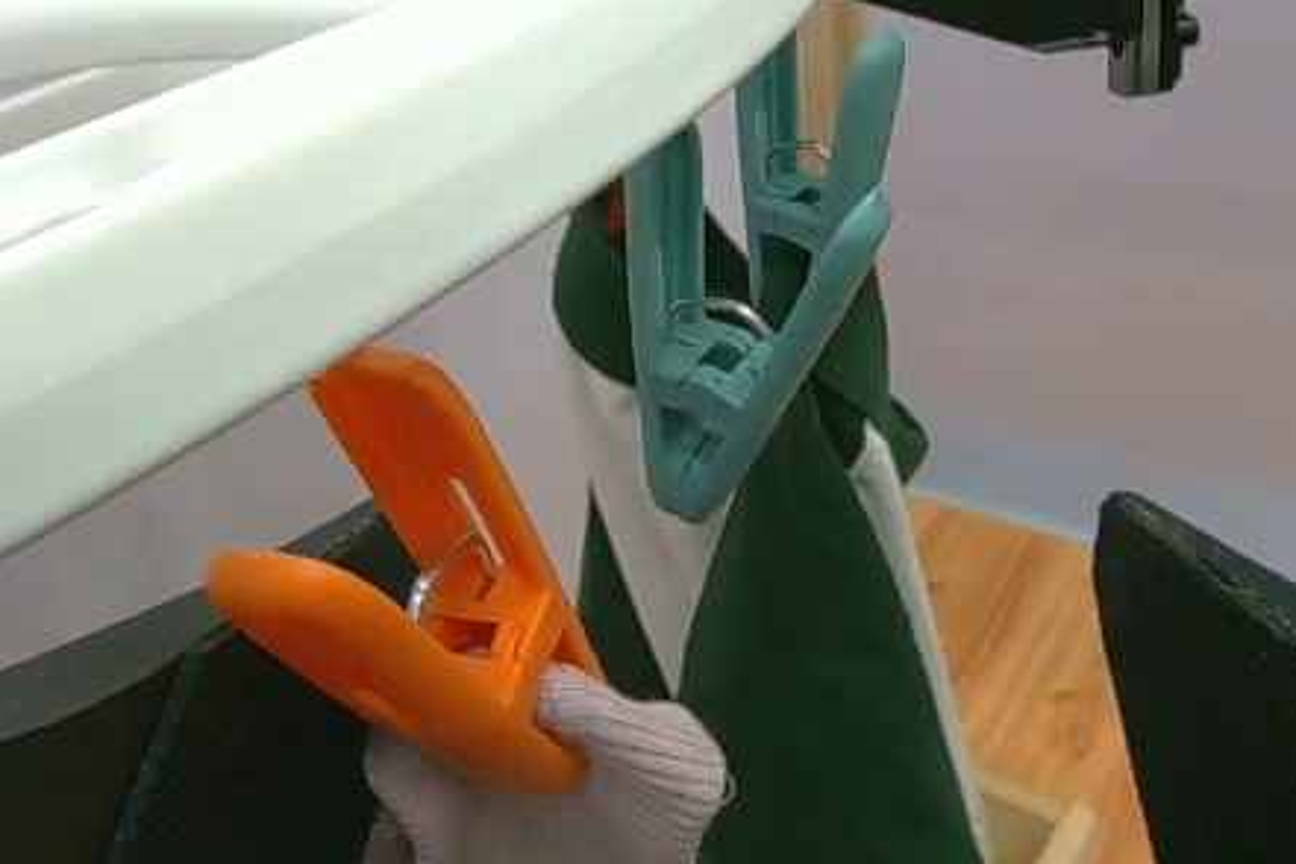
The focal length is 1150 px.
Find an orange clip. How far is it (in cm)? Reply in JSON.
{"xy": [498, 598], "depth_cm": 10.8}
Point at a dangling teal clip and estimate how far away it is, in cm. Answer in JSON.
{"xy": [721, 371], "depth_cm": 15.4}
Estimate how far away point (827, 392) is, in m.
0.22
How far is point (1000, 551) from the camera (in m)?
0.80
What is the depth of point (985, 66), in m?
0.74
